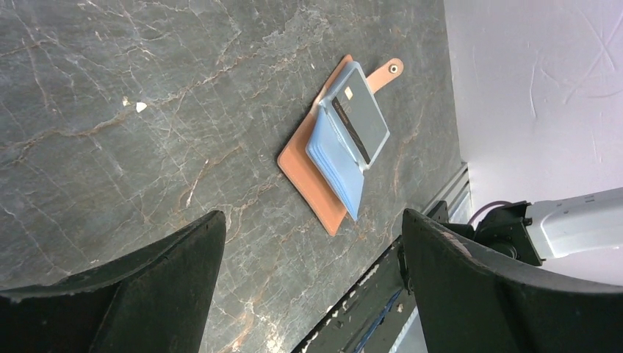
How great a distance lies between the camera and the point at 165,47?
0.18 m

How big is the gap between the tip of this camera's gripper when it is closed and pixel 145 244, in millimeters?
96

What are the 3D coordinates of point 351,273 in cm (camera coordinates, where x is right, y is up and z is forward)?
(3.7, -10.0, 33.4)

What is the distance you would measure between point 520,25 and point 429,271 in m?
0.67

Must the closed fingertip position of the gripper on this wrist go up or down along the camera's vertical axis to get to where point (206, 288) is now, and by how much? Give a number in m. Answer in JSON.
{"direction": "down", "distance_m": 0.025}

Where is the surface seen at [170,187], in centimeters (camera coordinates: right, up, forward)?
(-8.5, -0.6, 18.4)

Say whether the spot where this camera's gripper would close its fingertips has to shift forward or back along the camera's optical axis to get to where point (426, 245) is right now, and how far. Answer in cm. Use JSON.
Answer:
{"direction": "back", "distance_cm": 3.3}

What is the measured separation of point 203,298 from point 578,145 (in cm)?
72.9

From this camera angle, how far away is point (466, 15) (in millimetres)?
631

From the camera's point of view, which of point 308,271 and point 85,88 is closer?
point 85,88

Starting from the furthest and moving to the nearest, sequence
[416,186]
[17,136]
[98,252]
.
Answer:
[416,186]
[98,252]
[17,136]

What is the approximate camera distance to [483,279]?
0.253 feet

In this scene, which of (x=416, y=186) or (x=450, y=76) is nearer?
(x=416, y=186)

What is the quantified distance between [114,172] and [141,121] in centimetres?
3.1

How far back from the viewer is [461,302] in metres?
0.09

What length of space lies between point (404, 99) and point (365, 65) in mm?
112

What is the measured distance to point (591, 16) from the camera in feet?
1.75

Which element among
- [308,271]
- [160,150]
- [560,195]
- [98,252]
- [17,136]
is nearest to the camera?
[17,136]

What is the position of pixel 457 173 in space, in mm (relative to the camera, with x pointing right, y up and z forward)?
(293, 7, 659)

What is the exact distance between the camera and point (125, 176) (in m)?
0.17

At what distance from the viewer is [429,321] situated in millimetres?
114

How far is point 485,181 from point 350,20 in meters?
0.54

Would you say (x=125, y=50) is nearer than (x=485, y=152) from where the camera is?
Yes

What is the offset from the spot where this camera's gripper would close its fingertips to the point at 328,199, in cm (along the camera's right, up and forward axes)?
(1.3, -0.2, 14.3)

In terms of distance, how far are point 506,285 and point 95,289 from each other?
0.09 metres

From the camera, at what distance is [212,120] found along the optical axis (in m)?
0.21

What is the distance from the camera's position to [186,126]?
0.632ft
